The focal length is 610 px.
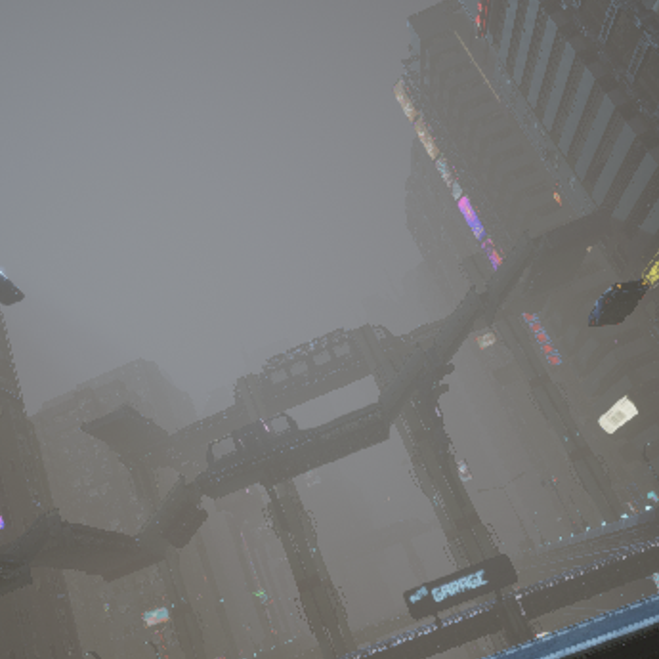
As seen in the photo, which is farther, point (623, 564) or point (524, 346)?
point (524, 346)

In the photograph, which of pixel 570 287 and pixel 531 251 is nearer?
pixel 531 251

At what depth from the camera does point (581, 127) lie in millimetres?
58063

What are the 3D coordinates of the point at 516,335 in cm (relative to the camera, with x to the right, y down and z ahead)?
(2103, 147, 7316)

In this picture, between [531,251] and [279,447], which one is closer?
[279,447]

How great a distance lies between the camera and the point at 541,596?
43.0 metres

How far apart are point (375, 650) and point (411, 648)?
2.73 metres

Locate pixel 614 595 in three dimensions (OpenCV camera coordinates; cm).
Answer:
(2865, 2745, 6179)

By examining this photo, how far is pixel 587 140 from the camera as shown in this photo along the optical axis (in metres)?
57.2

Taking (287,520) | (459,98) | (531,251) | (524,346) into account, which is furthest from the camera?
(459,98)

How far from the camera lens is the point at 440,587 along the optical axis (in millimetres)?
41625

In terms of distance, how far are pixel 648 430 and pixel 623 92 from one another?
116ft

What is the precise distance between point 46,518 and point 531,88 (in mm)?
56827

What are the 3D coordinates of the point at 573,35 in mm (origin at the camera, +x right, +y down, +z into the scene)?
(19367, -23046, 55973)

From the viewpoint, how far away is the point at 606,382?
76.2 metres

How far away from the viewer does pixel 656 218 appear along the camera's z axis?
170 feet

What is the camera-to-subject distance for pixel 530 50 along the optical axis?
2420 inches

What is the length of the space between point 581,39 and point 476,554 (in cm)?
4340

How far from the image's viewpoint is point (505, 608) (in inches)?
1699

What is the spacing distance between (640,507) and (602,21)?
2236 inches

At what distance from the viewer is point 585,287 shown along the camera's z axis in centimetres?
7376

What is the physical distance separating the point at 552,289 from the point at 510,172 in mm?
19396

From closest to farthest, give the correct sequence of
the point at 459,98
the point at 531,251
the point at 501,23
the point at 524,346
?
1. the point at 531,251
2. the point at 501,23
3. the point at 524,346
4. the point at 459,98
